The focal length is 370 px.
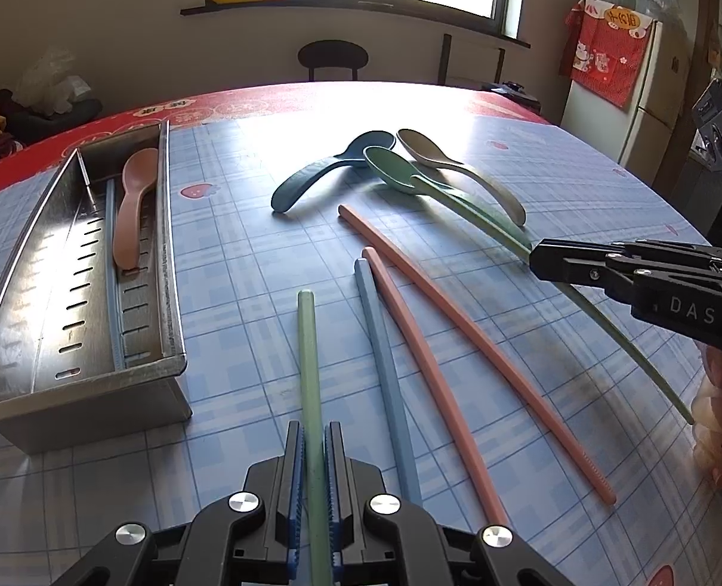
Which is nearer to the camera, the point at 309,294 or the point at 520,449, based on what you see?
the point at 520,449

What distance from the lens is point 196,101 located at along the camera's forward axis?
18.87 inches

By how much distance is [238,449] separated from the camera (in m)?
0.118

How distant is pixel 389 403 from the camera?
138 millimetres

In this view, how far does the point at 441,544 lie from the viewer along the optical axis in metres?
0.061

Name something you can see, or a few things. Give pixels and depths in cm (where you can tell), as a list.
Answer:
- blue chopstick (114, 276): 17.0 cm
- fridge (650, 84)
- dark blue spoon (312, 174): 24.0 cm
- steel tray (169, 253): 13.3 cm
- chair (333, 56): 110.4 cm
- pink spoon (133, 205): 19.7 cm

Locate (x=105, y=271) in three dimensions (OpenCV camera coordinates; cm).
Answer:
(-14.4, -1.7, 17.4)

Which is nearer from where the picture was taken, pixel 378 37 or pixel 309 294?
pixel 309 294

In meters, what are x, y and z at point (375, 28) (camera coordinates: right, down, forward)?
(0.093, -1.032, 1.161)

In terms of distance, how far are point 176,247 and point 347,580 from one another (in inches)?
7.76

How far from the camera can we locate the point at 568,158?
17.61 inches

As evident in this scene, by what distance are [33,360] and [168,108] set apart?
0.472 metres

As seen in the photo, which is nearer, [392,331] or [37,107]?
[392,331]

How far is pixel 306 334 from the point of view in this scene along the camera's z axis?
0.156 metres

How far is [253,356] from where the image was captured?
5.86 inches

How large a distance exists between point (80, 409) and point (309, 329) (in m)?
0.099

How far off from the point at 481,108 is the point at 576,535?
0.651 metres

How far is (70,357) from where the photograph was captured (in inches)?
5.19
